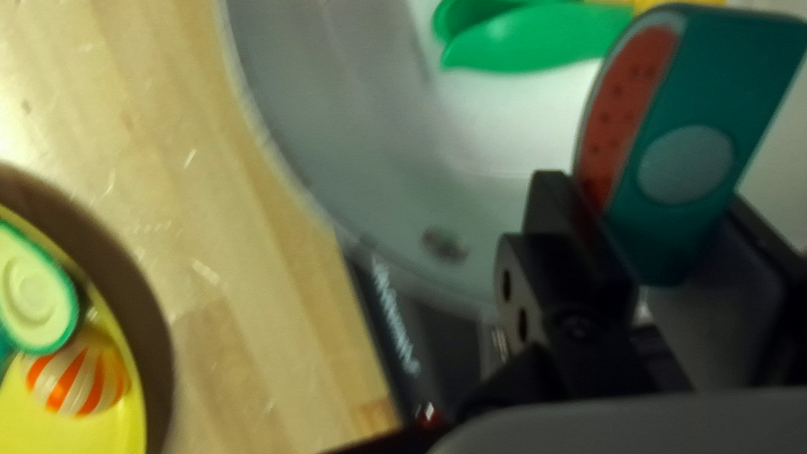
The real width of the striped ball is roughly 4.5 centimeters.
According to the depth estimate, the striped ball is 37.2 centimeters from the camera.
